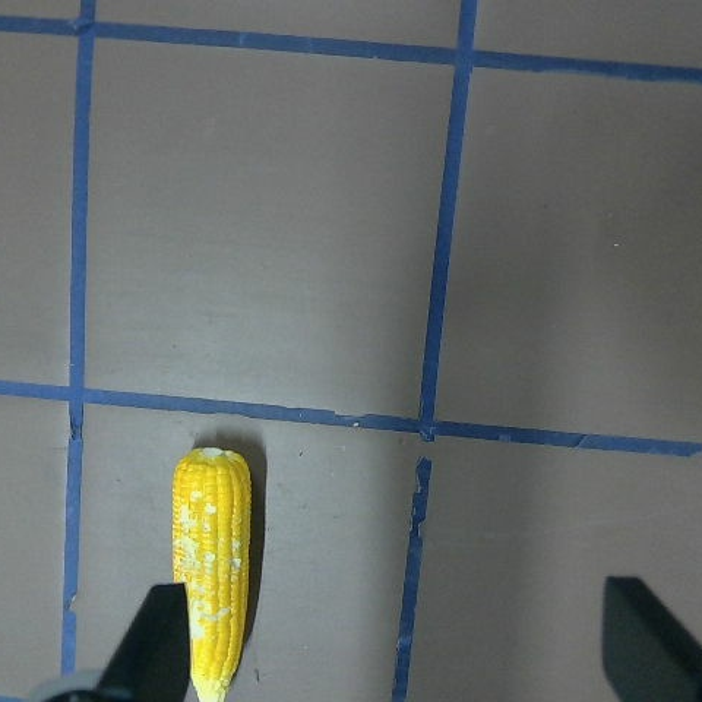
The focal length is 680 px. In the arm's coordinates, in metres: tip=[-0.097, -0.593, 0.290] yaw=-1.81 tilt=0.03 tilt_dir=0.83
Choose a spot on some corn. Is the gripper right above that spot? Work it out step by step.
Corn: at (211, 522)
Where the gripper would land: (372, 396)
Gap right in the picture ≈ -0.101 m
Gap up in the picture ≈ -0.070 m
Picture right, in the arm's axes = (cos(yaw), sin(yaw)) = (cos(-1.81), sin(-1.81)) = (-0.237, -0.972)
Picture up, in the arm's axes = (-sin(yaw), cos(yaw)) = (0.972, -0.237)
Move = gap right * picture right + gap up * picture up = -0.101 * (-0.237, -0.972) + (-0.070) * (0.972, -0.237) = (-0.044, 0.115) m
Goal = tip + move = (-0.097, -0.593) + (-0.044, 0.115) = (-0.141, -0.478) m
Length of the move = sqrt((-0.044)^2 + 0.115^2) = 0.123 m
Lined up (within 0.02 m)? 0.123 >= 0.02, so no
